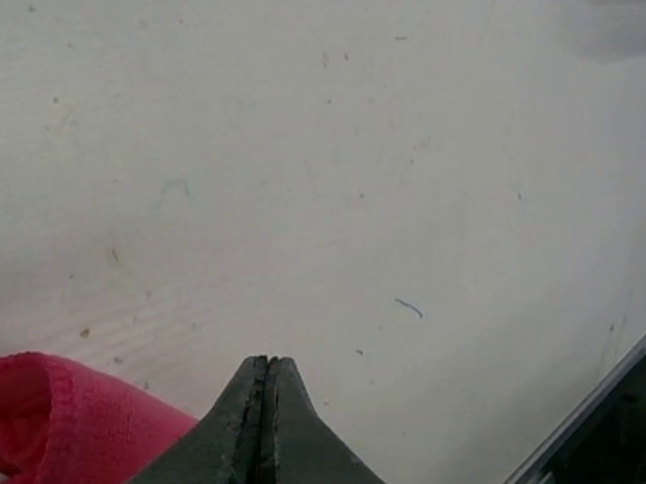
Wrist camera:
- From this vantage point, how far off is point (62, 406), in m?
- ~0.175 metres
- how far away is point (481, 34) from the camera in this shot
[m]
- ~0.415 metres
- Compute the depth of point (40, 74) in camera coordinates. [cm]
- ~22.0 centimetres
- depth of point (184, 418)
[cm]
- ~21.6 centimetres
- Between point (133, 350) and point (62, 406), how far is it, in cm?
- ~6.5 centimetres
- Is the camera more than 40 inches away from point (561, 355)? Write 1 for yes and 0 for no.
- 0
